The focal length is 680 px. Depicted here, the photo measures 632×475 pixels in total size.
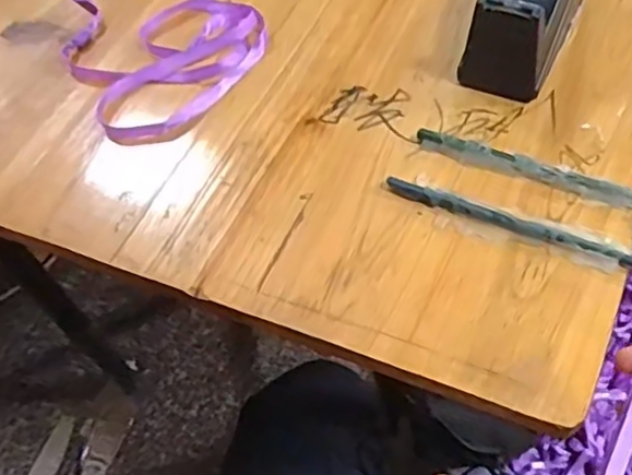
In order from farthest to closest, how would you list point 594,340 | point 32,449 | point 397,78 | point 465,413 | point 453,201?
point 32,449, point 465,413, point 397,78, point 453,201, point 594,340

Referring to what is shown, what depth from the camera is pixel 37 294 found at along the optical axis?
130.4 cm

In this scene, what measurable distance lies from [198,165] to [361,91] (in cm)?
12.8

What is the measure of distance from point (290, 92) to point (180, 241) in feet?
0.471

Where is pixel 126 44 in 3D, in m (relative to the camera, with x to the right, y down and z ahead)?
(-0.147, -0.152, 0.572)

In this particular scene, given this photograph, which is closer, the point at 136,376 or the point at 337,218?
the point at 337,218

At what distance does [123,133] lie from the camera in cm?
50.2

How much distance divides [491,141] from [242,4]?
0.239 m

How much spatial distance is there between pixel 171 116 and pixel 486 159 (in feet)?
0.734

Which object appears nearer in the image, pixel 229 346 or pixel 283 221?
pixel 283 221

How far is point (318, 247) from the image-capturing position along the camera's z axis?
42.9 cm

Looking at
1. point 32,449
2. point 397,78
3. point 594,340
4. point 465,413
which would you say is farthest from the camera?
point 32,449

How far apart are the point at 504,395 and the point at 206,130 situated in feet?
0.916

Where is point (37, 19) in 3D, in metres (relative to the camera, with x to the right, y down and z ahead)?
(-0.223, -0.176, 0.597)

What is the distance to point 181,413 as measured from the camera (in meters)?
1.190

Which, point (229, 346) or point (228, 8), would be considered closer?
point (228, 8)

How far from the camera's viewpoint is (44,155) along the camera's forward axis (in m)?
0.508

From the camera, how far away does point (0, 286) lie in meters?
1.309

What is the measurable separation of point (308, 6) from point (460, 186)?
225mm

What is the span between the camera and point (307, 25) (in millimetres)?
558

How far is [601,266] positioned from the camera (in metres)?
0.393

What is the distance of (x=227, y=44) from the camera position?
542 millimetres

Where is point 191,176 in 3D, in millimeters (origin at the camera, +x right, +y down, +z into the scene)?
(-83, -41, 483)
